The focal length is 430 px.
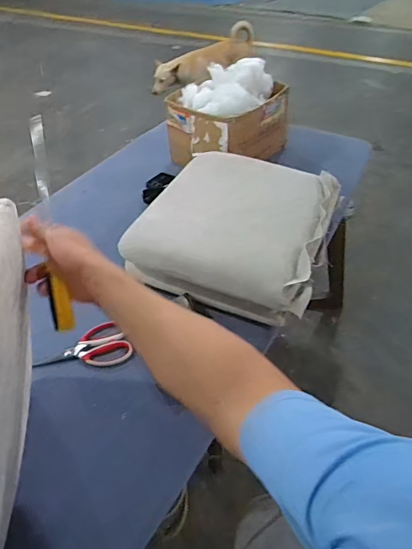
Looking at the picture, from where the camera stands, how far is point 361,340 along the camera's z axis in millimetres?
1661

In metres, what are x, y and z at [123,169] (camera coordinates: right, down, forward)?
(-0.288, -0.367, 1.507)

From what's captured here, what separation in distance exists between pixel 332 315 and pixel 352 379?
0.835 feet

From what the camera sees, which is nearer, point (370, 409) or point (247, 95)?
point (247, 95)

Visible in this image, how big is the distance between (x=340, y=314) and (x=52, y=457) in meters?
1.315

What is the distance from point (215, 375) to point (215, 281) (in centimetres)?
39.1

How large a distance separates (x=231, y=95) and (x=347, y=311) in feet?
3.236

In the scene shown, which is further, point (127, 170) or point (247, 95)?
point (127, 170)

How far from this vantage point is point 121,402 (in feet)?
2.446

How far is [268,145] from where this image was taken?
140.4 centimetres

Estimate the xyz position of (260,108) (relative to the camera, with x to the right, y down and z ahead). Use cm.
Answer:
(14.5, -44.2, 114.6)

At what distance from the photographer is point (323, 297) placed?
5.737ft

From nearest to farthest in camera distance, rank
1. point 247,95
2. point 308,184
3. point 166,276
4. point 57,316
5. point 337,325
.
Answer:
point 57,316 < point 166,276 < point 308,184 < point 247,95 < point 337,325

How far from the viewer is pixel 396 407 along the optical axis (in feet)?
4.959

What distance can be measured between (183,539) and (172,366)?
35.30 inches

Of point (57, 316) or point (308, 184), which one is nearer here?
point (57, 316)

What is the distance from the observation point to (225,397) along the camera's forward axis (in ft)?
1.415

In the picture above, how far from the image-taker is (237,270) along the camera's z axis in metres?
0.793

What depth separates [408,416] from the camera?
147.6 cm

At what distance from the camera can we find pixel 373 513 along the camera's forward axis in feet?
0.845

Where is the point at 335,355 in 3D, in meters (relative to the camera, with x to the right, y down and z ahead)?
(0.507, 0.317, 1.679)

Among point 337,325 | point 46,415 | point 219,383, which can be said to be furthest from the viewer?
point 337,325

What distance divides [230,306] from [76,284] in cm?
36.9
